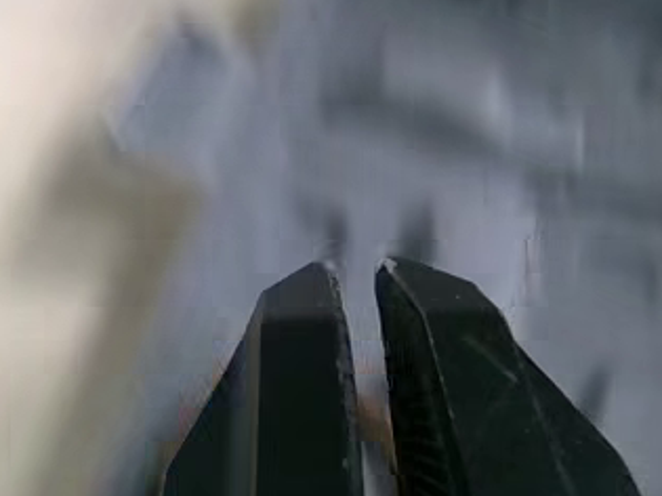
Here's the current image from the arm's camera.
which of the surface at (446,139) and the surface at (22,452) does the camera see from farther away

the surface at (446,139)

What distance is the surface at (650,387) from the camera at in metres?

0.151 m

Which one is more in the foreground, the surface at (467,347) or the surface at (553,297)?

the surface at (467,347)

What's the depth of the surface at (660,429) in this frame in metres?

0.146 m

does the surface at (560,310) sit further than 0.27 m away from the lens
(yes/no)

no

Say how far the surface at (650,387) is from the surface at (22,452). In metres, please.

0.109 m

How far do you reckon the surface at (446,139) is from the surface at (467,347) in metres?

0.108 m

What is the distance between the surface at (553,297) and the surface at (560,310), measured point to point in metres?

0.003 m

